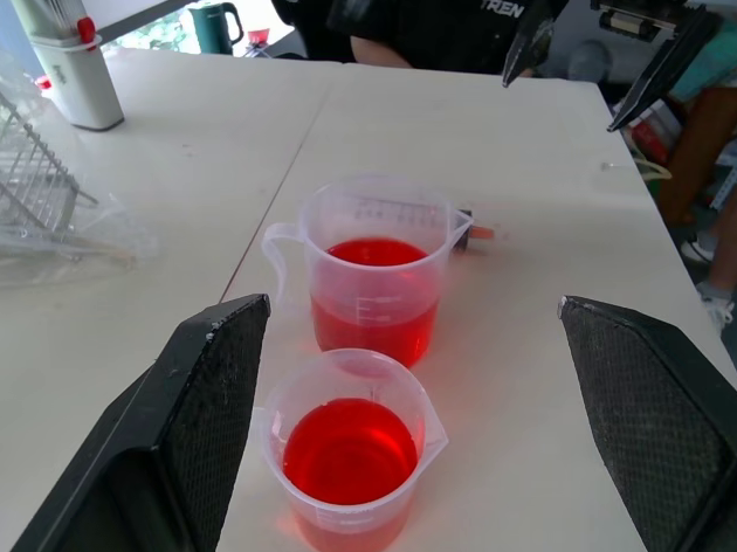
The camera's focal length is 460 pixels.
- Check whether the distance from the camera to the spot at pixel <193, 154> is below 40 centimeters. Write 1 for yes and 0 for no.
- 0
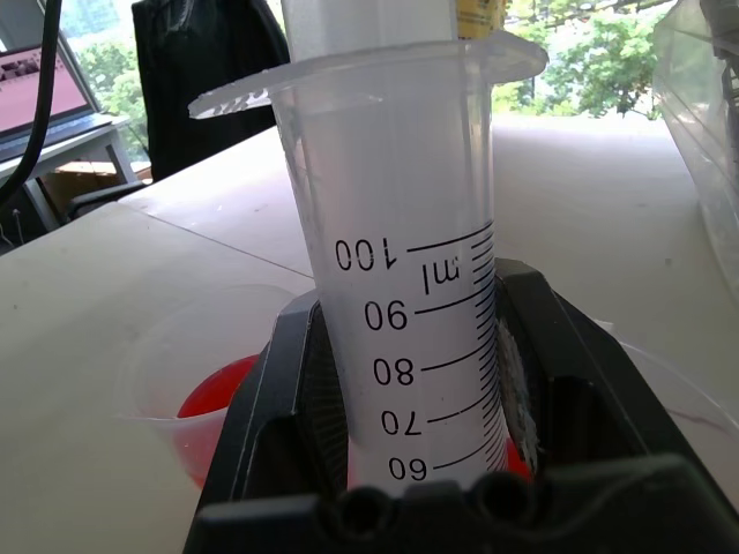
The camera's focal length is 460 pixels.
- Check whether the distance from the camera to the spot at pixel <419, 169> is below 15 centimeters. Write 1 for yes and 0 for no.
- 1
